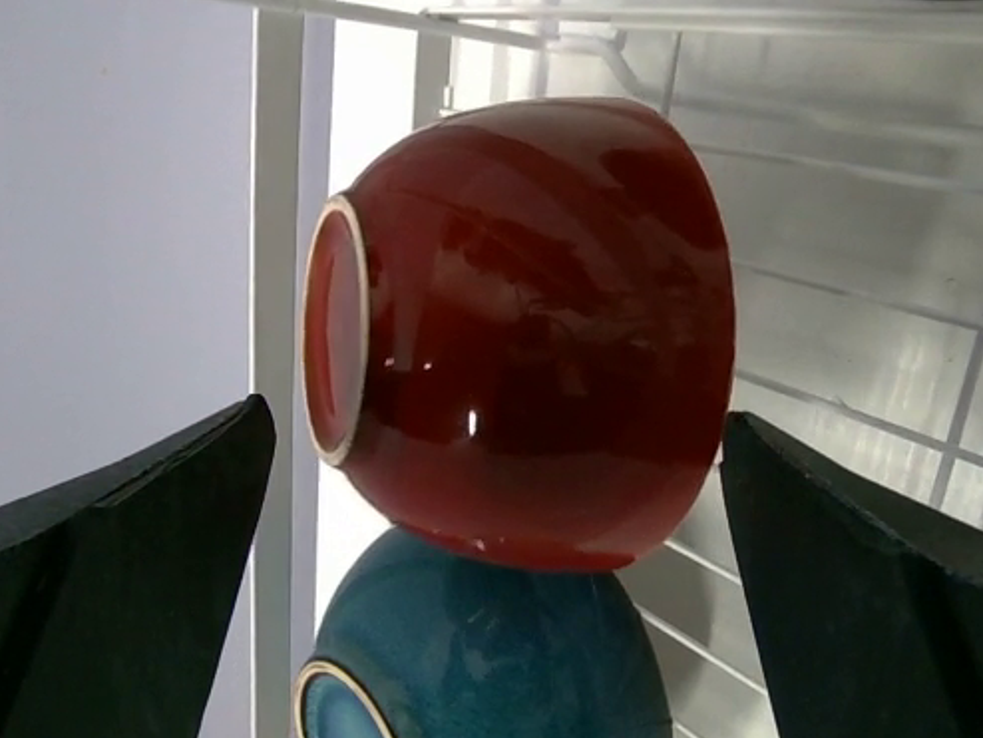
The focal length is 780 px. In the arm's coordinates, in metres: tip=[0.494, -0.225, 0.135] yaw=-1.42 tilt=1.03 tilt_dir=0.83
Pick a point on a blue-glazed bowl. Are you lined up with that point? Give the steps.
Blue-glazed bowl: at (464, 683)
Where the gripper would land if lowered vertically: (495, 427)
Error right in the image ≈ -0.035 m
Error up in the image ≈ -0.079 m
Image right, in the arm's axes = (cos(yaw), sin(yaw)) = (cos(-1.42), sin(-1.42)) = (0.150, -0.989)
Image up, in the arm's axes = (-sin(yaw), cos(yaw)) = (0.989, 0.150)
Move = error right * image right + error up * image up = -0.035 * (0.150, -0.989) + (-0.079) * (0.989, 0.150) = (-0.083, 0.023) m
Target = tip + move = (0.494, -0.225) + (-0.083, 0.023) = (0.411, -0.202) m
Distance to move = sqrt((-0.083)^2 + 0.023^2) = 0.086 m
Lined up (within 0.02 m)? 0.086 >= 0.02, so no
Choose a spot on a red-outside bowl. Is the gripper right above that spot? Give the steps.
Red-outside bowl: at (518, 295)
Where the gripper would land if lowered vertically: (495, 427)
Error right in the image ≈ 0.011 m
Error up in the image ≈ 0.027 m
Image right, in the arm's axes = (cos(yaw), sin(yaw)) = (cos(-1.42), sin(-1.42)) = (0.150, -0.989)
Image up, in the arm's axes = (-sin(yaw), cos(yaw)) = (0.989, 0.150)
Move = error right * image right + error up * image up = 0.011 * (0.150, -0.989) + 0.027 * (0.989, 0.150) = (0.028, -0.007) m
Target = tip + move = (0.494, -0.225) + (0.028, -0.007) = (0.522, -0.232) m
Distance to move = sqrt(0.028^2 + (-0.007)^2) = 0.029 m
Lined up (within 0.02 m)? 0.029 >= 0.02, so no
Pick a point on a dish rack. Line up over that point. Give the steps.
Dish rack: at (942, 211)
Where the gripper would land if lowered vertically: (495, 427)
Error right in the image ≈ 0.038 m
Error up in the image ≈ 0.043 m
Image right, in the arm's axes = (cos(yaw), sin(yaw)) = (cos(-1.42), sin(-1.42)) = (0.150, -0.989)
Image up, in the arm's axes = (-sin(yaw), cos(yaw)) = (0.989, 0.150)
Move = error right * image right + error up * image up = 0.038 * (0.150, -0.989) + 0.043 * (0.989, 0.150) = (0.048, -0.031) m
Target = tip + move = (0.494, -0.225) + (0.048, -0.031) = (0.542, -0.256) m
Distance to move = sqrt(0.048^2 + (-0.031)^2) = 0.057 m
Lined up to begin with (within 0.02 m)? 0.057 >= 0.02, so no
